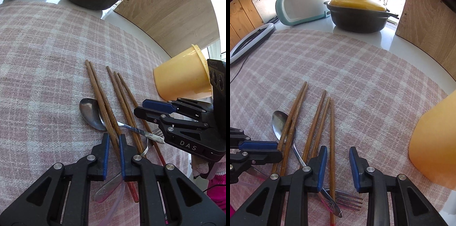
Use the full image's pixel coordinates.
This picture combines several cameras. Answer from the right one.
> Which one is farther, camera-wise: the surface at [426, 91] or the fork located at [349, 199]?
the surface at [426, 91]
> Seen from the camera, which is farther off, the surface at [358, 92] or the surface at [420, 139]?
the surface at [358, 92]
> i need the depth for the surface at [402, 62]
17.8cm
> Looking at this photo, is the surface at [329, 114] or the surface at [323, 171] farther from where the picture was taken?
the surface at [329, 114]
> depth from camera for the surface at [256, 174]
10.8cm
